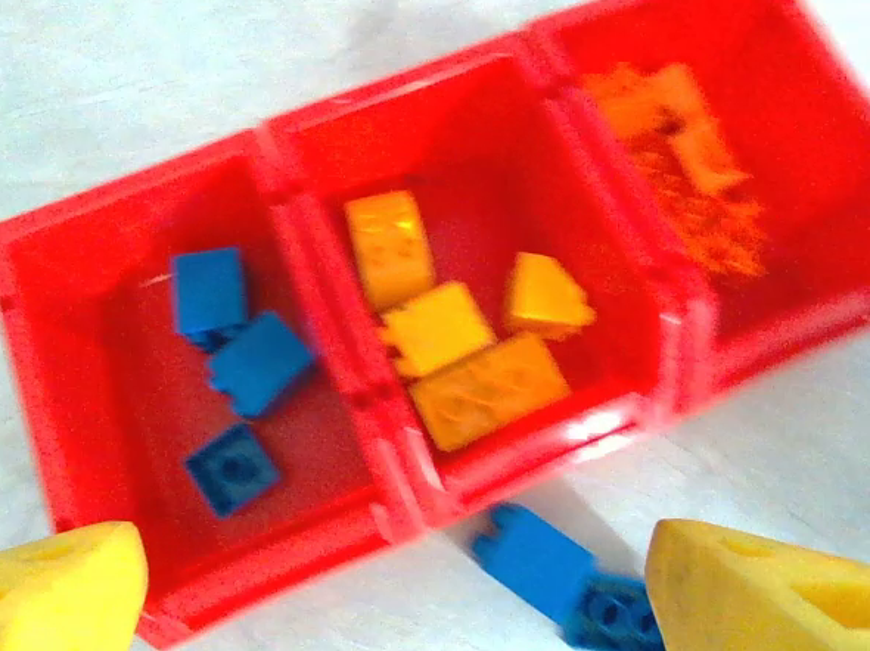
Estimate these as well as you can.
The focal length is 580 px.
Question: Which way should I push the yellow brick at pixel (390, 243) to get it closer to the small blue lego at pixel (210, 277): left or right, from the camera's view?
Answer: left

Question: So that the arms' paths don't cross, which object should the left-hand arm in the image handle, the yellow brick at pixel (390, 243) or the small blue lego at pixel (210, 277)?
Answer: the small blue lego

